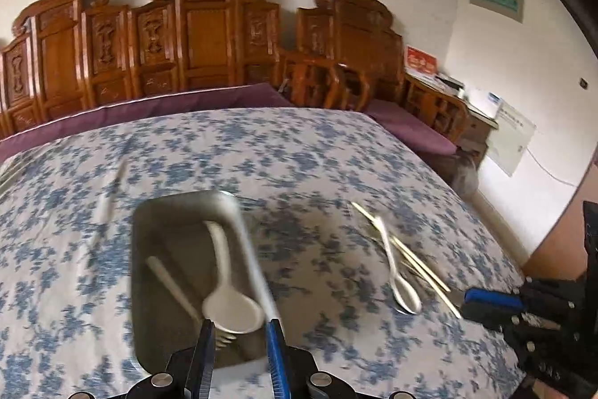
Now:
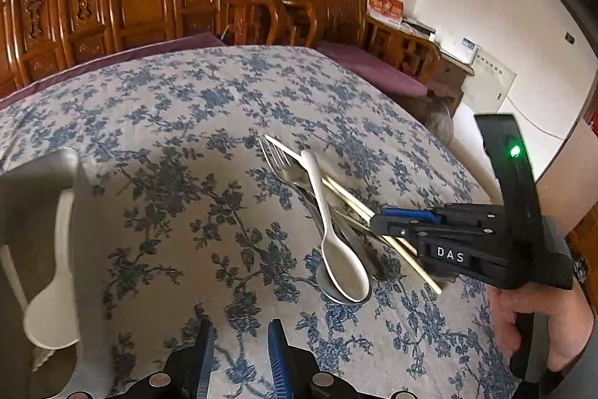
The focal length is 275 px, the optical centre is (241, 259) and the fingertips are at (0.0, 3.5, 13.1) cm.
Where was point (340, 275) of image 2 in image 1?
[402, 299]
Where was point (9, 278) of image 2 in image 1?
[164, 283]
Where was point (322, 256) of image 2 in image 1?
[392, 287]
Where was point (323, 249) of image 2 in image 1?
[392, 283]
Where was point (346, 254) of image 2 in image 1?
[406, 287]
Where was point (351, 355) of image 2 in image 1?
[410, 347]
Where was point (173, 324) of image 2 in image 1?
[308, 323]
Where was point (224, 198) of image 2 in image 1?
[328, 244]
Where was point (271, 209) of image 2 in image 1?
[358, 255]
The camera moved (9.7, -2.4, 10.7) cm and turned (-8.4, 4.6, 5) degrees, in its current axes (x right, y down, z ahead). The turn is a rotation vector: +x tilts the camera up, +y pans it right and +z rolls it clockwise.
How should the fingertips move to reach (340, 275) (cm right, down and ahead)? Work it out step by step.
Same point in image 1: (402, 299)
Lens distortion: too large to triangulate
Depth ≈ 19.4 cm
Right of the camera ≈ 7.3 cm
Down from the camera ≈ 1.1 cm
Offset = (right, down, depth) − fingertips = (7.3, 1.1, 19.4) − (0.0, 3.5, 13.1) = (7.3, -2.4, 6.3) cm
Would closing now pinch that exact spot? no
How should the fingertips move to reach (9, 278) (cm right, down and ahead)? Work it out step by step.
Same point in image 1: (164, 283)
Lens distortion: too large to triangulate
Depth ≈ 17.4 cm
Right of the camera ≈ -20.2 cm
Down from the camera ≈ 1.7 cm
Offset = (right, down, depth) − fingertips = (-20.2, 1.7, 17.4) − (0.0, 3.5, 13.1) = (-20.2, -1.8, 4.3) cm
Would closing now pinch that exact spot? no
